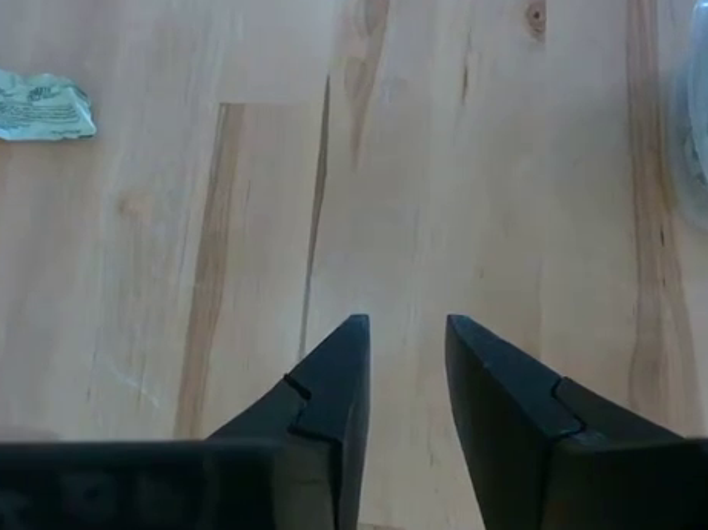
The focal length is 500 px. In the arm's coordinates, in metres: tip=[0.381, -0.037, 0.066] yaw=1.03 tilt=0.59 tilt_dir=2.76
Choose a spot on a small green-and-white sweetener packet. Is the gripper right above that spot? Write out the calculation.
Small green-and-white sweetener packet: pixel (16, 108)
Spot straight below the gripper: (421, 354)
Gap right in the image ≈ -0.167 m
Gap up in the image ≈ 0.101 m
Image right, in the arm's axes = (cos(yaw), sin(yaw)) = (cos(1.03), sin(1.03)) = (0.515, 0.857)
Image up, in the arm's axes = (-sin(yaw), cos(yaw)) = (-0.857, 0.515)
Move = gap right * image right + gap up * image up = -0.167 * (0.515, 0.857) + 0.101 * (-0.857, 0.515) = (-0.173, -0.091) m
Target = tip + move = (0.381, -0.037) + (-0.173, -0.091) = (0.208, -0.128) m
Length of the move = sqrt((-0.173)^2 + (-0.091)^2) = 0.195 m
Lined up (within 0.02 m)? 0.195 >= 0.02, so no
